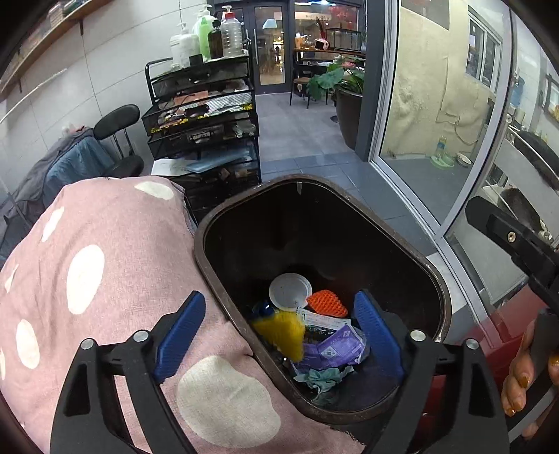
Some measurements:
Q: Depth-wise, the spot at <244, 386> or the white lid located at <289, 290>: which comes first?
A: The spot at <244, 386>.
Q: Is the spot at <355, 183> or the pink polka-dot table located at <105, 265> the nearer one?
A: The pink polka-dot table located at <105, 265>.
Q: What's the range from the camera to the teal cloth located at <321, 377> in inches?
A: 11.5 in.
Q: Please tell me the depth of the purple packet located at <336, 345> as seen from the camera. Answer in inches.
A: 13.0 in.
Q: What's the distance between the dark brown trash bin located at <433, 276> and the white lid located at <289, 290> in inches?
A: 12.4 in.
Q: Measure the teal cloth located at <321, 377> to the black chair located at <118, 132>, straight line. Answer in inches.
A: 55.1 in.
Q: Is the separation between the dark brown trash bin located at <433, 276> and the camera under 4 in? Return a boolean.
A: False
